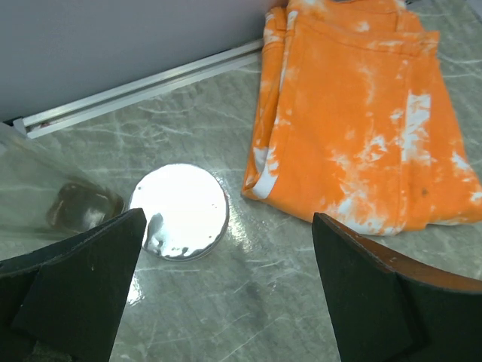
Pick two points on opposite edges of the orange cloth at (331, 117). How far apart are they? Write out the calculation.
Physical size ~ 22.4 cm
Edge pixels: (256, 117), (456, 117)
Size in the image = 456 - 256 = 200 px
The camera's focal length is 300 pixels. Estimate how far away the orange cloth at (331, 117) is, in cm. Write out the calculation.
Distance from the camera = focal length * physical size / size in the image = 300 * 22.4 / 200 = 33.6 cm
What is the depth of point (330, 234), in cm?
12.2
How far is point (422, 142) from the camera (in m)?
0.317
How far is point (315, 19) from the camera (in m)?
0.343
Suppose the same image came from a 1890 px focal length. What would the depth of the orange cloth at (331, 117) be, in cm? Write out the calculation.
Distance from the camera = focal length * physical size / size in the image = 1890 * 22.4 / 200 = 211.7 cm
